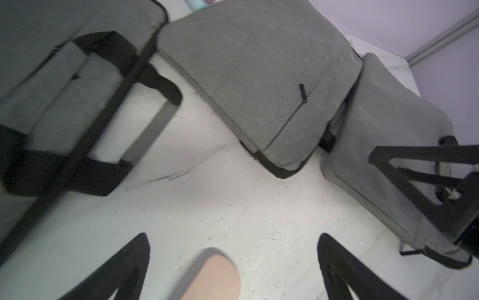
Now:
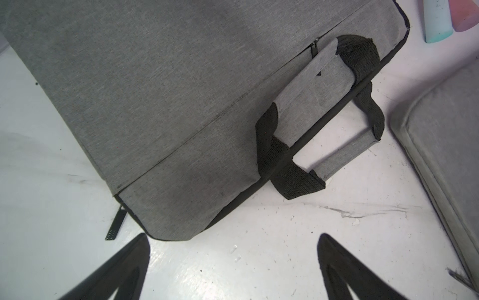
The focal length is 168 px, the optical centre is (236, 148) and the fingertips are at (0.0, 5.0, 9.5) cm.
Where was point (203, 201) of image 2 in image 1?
out of view
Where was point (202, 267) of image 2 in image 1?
out of view
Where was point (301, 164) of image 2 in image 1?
[110, 159]
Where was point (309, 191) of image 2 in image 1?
[122, 177]
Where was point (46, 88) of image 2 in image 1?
out of view
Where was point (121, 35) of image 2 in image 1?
out of view
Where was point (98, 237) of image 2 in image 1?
out of view
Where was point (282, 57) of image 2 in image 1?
[15, 77]
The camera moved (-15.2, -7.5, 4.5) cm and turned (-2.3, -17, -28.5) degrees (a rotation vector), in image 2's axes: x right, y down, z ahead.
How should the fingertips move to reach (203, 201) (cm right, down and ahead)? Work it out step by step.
Match in image 1: out of view, so can't triangulate
Depth by eye ≈ 14.6 cm
Right of the camera ≈ -2.9 cm
Down from the camera ≈ 4.3 cm
From the fingertips = (right, down, depth) − fingertips = (-2.9, 4.3, 14.6) − (0.0, 5.0, 9.5) = (-2.9, -0.7, 5.1) cm
Between the fingers? no
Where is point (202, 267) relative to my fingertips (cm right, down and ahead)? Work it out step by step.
Match in image 1: out of view, so can't triangulate
Depth by eye ≈ 16.5 cm
Right of the camera ≈ -3.4 cm
Down from the camera ≈ 11.0 cm
From the fingertips = (right, down, depth) − fingertips = (-3.4, 11.0, 16.5) − (0.0, 5.0, 9.5) = (-3.4, 6.0, 7.0) cm
Between the fingers? no
